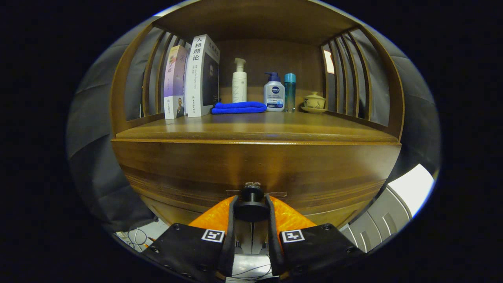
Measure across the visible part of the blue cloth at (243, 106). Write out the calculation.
True size ≈ 13.2 cm
Opposite edges: (211, 108), (266, 106)
Apparent size = √((266 - 211)² + (108 - 106)²) = 55 px
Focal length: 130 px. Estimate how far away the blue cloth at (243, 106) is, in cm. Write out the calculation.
Distance = focal length · true size / apparent size = 130 · 13.2 / 55 = 31.2 cm
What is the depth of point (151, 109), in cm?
23.5
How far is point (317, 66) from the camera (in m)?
0.366
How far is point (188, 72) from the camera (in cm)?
21.7
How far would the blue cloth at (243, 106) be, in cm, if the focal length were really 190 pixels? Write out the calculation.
Distance = focal length · true size / apparent size = 190 · 13.2 / 55 = 45.6 cm
